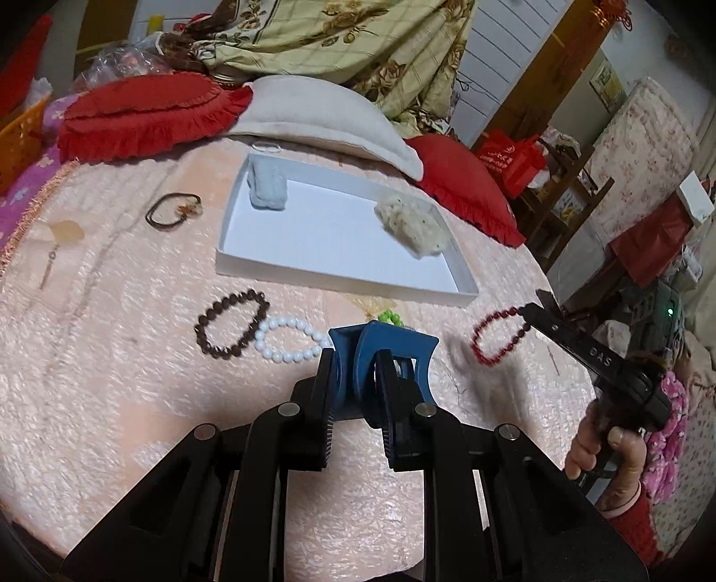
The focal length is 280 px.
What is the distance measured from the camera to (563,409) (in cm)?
34.6

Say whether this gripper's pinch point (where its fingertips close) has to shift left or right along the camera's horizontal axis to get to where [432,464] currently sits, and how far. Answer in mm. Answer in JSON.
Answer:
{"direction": "right", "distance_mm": 20}

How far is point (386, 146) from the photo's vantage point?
48.3 cm

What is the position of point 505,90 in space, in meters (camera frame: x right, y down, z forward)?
(0.761, -1.018, 0.949)

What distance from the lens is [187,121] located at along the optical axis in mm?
296

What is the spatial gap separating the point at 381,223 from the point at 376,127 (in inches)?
8.74

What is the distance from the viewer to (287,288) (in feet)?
0.90

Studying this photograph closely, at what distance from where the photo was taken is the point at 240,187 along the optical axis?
33.6cm

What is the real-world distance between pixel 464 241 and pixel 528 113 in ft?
3.97

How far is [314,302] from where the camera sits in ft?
0.92

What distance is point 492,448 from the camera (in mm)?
65

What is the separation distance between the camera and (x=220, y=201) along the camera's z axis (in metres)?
0.31

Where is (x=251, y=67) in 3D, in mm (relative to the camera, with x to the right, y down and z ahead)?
(-308, -676, 578)

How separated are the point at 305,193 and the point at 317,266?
5.66 inches

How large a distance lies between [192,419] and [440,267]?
38.2 centimetres

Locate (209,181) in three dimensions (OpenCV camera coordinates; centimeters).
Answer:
(-19.8, -15.2, 31.9)

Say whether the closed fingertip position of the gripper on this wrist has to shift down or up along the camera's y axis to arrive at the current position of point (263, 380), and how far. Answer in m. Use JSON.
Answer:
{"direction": "down", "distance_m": 0.038}

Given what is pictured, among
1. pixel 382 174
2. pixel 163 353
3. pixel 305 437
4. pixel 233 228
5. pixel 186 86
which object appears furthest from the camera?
pixel 382 174

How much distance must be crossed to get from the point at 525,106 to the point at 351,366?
1608mm

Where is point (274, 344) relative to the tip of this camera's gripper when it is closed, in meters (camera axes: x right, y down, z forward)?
(-0.071, 0.011, 0.104)

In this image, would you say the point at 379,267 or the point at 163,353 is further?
the point at 379,267

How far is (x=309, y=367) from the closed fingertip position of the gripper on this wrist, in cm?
11.7

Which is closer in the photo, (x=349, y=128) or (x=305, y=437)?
(x=305, y=437)

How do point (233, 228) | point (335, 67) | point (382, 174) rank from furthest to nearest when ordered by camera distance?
point (335, 67) → point (382, 174) → point (233, 228)

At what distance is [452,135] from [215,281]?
3.790 ft

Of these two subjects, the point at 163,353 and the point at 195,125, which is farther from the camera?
the point at 195,125

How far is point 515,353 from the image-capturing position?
0.37 metres
